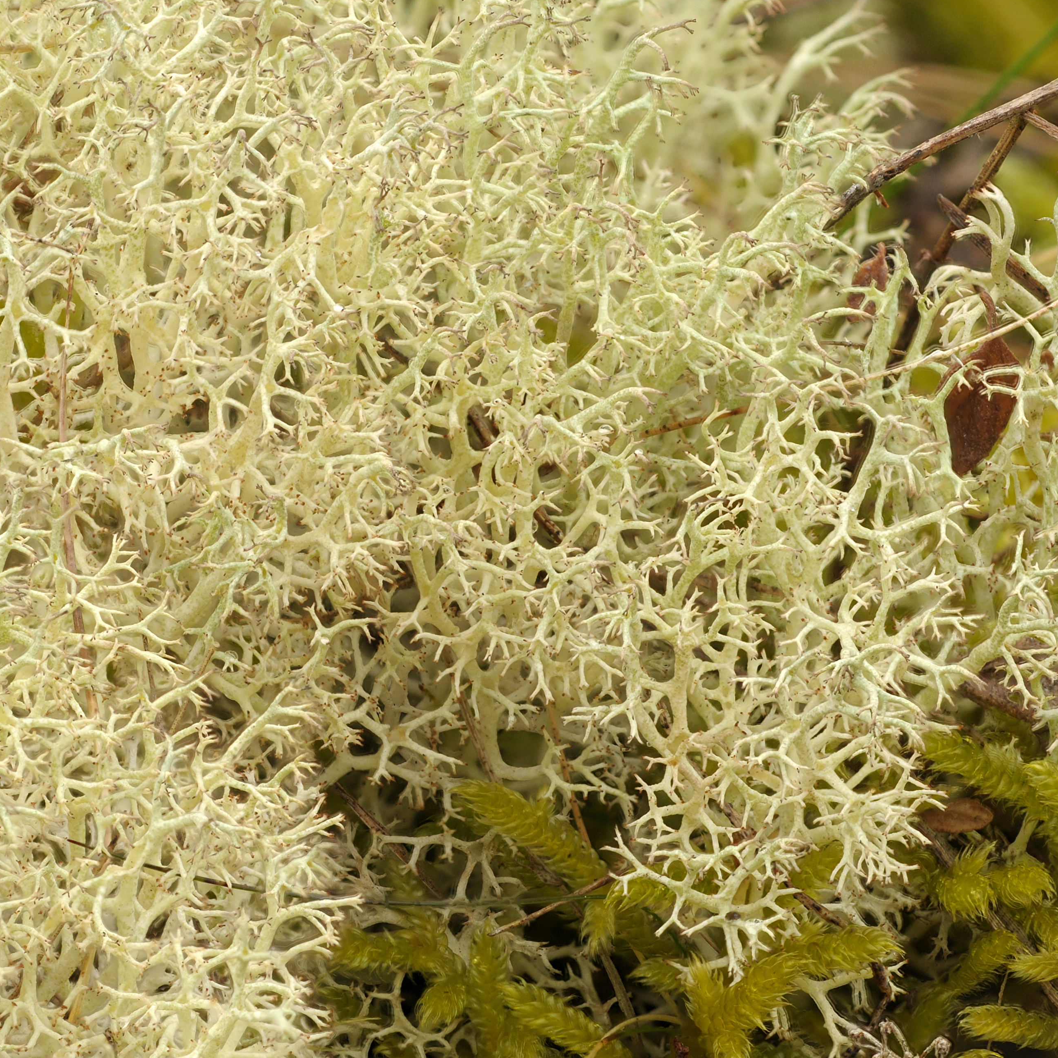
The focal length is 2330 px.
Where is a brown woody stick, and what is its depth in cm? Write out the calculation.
Position in the image: (974, 192)
Endpoints: (901, 353), (1021, 117)
Size in the image = sqrt((1021 - 901)^2 + (353 - 117)^2) = 265 px
Physical size: about 1.5 cm
Depth = focal length * physical size / size in the image = 2330 * 1.5 / 265 = 13.2 cm
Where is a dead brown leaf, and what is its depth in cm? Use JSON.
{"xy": [980, 405], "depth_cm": 13.1}
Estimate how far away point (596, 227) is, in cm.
12.5
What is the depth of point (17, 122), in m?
0.130
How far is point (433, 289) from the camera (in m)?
0.126
